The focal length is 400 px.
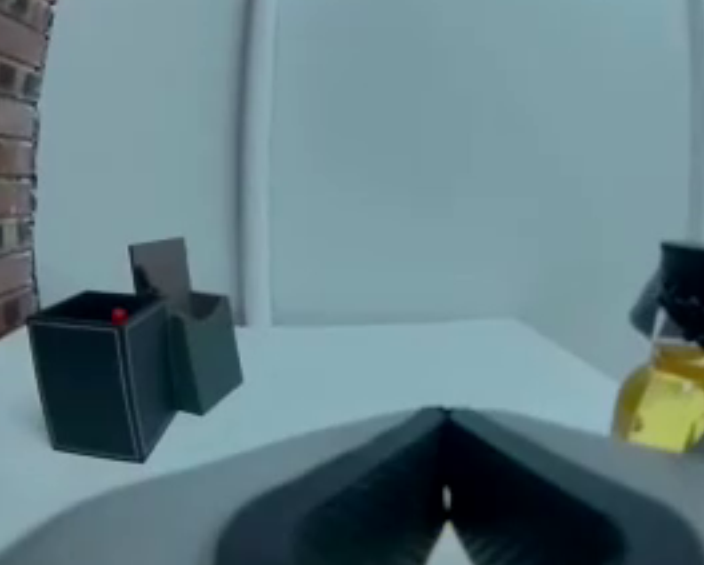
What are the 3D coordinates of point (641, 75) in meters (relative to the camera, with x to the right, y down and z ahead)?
(0.547, -0.386, 0.575)

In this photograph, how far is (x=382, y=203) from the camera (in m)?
0.62

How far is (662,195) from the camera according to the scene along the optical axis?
631mm

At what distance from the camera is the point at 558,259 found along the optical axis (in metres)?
0.65

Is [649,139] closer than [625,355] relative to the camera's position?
Yes

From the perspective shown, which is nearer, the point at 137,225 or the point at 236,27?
the point at 236,27

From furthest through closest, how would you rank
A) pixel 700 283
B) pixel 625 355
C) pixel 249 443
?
pixel 625 355
pixel 249 443
pixel 700 283

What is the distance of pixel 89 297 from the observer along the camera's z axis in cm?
34.9

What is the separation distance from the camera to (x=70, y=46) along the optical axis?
21.27 inches

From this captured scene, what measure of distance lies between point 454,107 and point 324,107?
0.21 m

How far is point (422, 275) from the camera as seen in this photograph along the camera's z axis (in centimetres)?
64.8

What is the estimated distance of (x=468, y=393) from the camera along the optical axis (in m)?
0.42

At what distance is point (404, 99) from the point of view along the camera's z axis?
583 mm

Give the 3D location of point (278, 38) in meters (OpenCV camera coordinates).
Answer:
(-0.126, -0.373, 0.556)

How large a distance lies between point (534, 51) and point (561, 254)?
1.202ft

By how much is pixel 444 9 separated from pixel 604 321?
0.65 m

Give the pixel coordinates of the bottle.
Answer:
(668, 393)

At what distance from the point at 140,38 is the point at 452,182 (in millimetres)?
558
